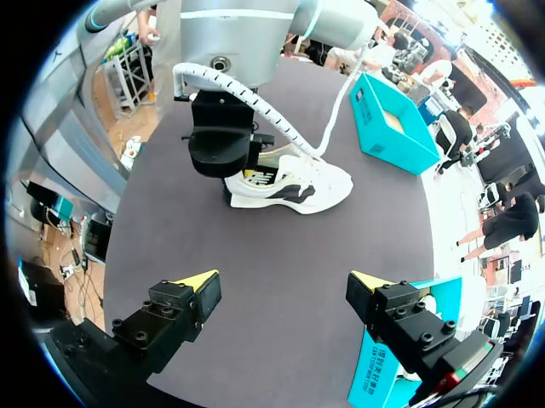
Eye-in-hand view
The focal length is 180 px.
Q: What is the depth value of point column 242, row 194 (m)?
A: 0.329 m
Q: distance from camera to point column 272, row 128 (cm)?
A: 47.0 cm
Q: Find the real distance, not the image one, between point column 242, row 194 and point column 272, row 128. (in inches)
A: 9.8 in
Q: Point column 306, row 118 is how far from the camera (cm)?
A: 51.9 cm
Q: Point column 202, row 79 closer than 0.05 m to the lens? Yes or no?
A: no
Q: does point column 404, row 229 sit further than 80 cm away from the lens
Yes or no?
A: no
